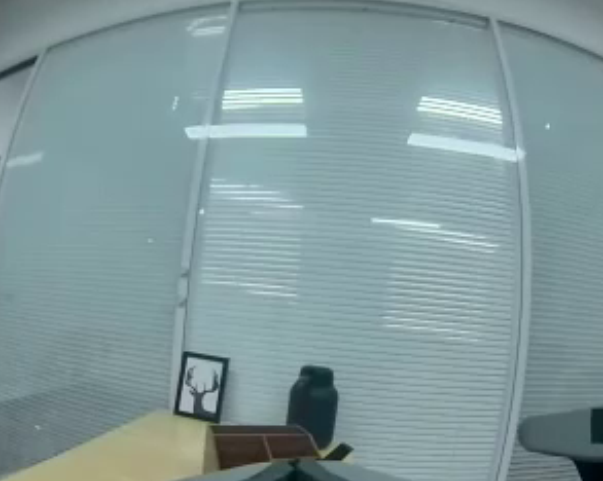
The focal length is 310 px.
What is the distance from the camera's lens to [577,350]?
2.582 feet

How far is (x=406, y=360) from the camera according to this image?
0.834 metres

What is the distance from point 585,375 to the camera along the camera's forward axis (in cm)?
76.2

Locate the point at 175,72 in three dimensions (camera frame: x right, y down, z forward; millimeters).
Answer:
(-488, -683, 1160)

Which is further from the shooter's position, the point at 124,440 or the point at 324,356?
the point at 324,356

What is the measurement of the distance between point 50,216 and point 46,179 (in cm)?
18.4

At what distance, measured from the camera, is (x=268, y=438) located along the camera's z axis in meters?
0.468

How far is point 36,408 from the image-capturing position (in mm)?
886

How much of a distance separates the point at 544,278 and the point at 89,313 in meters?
1.549

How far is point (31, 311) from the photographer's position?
38.60 inches

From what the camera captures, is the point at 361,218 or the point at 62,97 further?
the point at 62,97

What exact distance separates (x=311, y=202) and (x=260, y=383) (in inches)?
22.81

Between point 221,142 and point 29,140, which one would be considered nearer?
point 221,142

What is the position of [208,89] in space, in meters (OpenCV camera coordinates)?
(-0.338, -0.573, 1.119)

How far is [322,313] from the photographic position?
891 millimetres

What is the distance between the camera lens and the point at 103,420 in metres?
0.856

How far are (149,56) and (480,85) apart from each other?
1312 millimetres

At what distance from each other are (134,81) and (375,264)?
120.1cm

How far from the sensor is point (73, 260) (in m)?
1.009

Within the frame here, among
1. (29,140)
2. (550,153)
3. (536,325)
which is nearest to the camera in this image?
(536,325)

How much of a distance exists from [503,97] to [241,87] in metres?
0.951

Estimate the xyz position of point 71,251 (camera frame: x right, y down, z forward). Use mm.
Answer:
(-863, 11, 1018)

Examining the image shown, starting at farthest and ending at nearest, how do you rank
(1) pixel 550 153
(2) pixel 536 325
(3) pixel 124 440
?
(1) pixel 550 153 > (2) pixel 536 325 > (3) pixel 124 440
